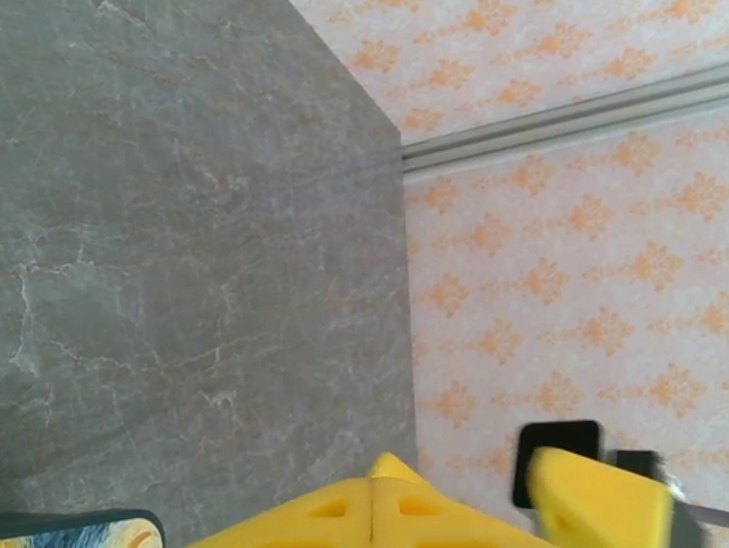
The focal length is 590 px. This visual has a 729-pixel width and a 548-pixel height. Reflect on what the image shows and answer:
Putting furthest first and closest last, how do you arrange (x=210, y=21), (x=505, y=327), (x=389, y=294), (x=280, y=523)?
1. (x=505, y=327)
2. (x=389, y=294)
3. (x=210, y=21)
4. (x=280, y=523)

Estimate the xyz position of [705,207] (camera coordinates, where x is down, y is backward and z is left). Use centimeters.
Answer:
(-7.4, -65.5, -38.1)

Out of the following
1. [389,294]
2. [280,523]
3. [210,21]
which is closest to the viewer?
[280,523]

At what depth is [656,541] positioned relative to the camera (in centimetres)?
14.8

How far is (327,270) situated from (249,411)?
175 mm

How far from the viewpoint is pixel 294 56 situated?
0.547 metres

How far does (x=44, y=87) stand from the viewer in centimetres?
29.4

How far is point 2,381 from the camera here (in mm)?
251

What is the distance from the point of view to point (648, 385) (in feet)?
2.071

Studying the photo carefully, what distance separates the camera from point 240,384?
400mm

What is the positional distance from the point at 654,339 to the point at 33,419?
60.4 cm

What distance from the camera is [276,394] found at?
17.15 inches

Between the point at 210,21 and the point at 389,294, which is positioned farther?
the point at 389,294

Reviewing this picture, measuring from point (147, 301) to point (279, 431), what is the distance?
153 millimetres

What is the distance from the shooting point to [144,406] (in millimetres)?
321

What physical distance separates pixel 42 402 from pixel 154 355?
7.4 centimetres

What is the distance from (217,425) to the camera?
372 mm

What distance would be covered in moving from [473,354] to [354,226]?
239mm

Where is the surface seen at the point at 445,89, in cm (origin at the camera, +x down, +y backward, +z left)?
(-21.9, -70.5, -9.6)

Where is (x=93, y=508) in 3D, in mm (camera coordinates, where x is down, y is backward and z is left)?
(114, -281, 132)

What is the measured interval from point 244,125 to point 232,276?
122mm

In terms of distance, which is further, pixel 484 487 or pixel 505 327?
pixel 505 327
